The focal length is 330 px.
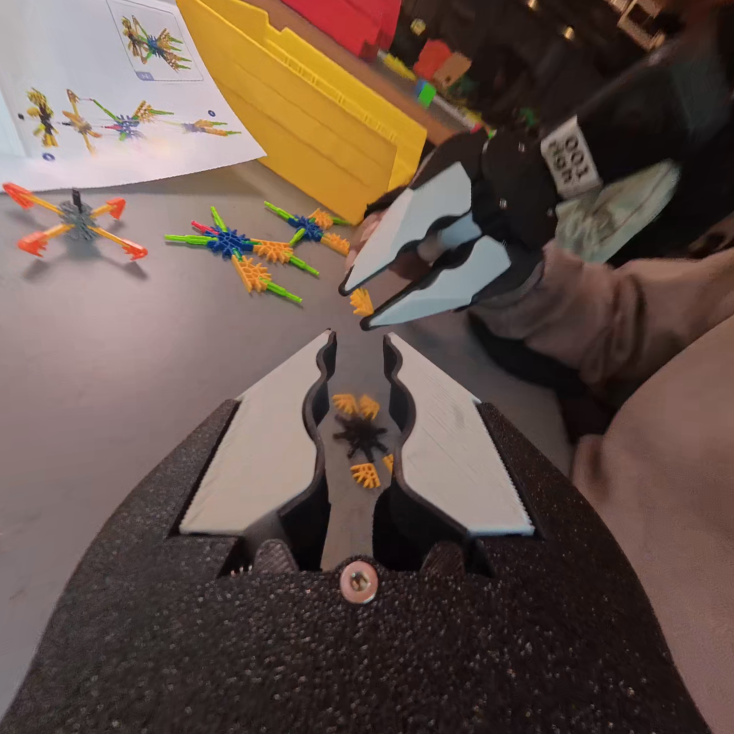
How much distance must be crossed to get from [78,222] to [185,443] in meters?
0.210

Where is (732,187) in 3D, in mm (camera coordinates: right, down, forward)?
(1041, -510, 961)

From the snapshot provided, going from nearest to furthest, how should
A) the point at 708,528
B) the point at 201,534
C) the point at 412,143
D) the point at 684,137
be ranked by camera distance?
the point at 201,534 → the point at 684,137 → the point at 708,528 → the point at 412,143

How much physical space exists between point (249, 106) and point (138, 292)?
0.937ft

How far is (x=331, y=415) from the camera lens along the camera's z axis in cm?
21.9

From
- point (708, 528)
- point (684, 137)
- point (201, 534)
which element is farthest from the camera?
point (708, 528)

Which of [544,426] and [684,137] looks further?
[544,426]

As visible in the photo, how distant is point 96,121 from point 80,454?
0.275m

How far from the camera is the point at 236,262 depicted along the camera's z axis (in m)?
0.264

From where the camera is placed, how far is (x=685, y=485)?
228 mm

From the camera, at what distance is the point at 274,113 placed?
36.4 cm

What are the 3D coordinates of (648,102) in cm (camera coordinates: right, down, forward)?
(12.4, -11.7, 14.9)

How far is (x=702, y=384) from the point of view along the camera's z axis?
0.854 ft

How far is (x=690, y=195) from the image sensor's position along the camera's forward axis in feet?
3.210

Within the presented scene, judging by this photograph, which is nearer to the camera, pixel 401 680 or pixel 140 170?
pixel 401 680

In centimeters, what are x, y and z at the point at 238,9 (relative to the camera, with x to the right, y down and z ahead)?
(-16.3, -45.4, 42.8)

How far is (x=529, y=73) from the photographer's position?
439.6 centimetres

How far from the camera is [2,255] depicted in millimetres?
182

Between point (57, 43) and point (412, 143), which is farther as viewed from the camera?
point (412, 143)

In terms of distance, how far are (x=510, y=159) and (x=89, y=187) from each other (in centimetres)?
29.2

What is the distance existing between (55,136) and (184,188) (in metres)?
0.085

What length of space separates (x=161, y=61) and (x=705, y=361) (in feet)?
1.744

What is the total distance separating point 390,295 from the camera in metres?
0.357
